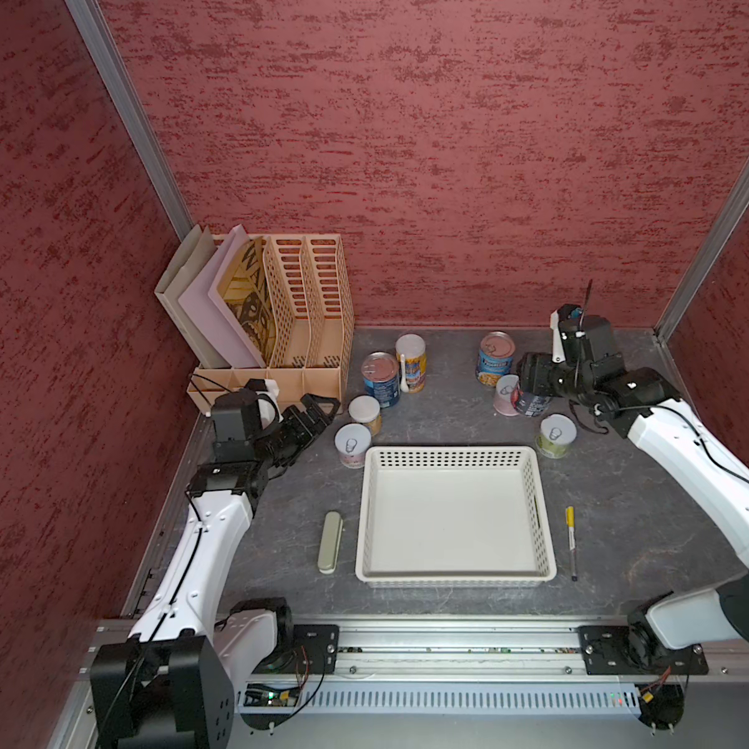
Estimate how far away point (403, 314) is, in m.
1.24
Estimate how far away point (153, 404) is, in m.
0.92
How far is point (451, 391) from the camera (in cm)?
110.9
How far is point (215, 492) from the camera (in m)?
0.55
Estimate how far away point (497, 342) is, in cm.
106.5
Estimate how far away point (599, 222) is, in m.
1.02
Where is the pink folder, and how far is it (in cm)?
(205, 301), 88.1 cm
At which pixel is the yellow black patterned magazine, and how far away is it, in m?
(248, 287), 1.019 m
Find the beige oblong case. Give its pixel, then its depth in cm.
(333, 523), 85.7 cm
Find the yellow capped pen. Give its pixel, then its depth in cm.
(571, 511), 89.9 cm
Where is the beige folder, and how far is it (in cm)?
(198, 248), 95.7 cm
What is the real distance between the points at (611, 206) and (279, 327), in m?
0.81
